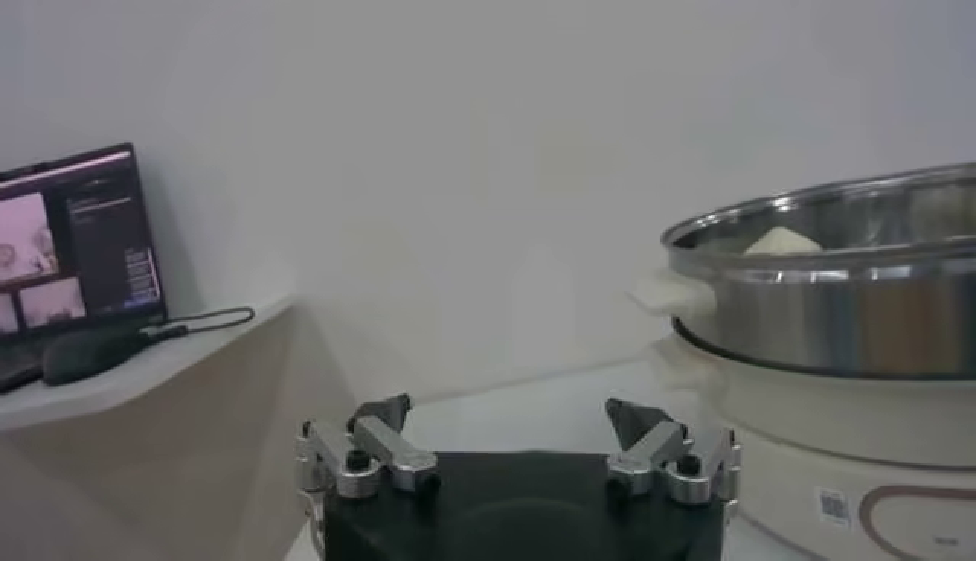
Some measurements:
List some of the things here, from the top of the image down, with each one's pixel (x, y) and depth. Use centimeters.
- laptop: [78, 252], 70.7 cm
- white electric steamer: [831, 328], 28.7 cm
- black computer mouse: [86, 354], 48.3 cm

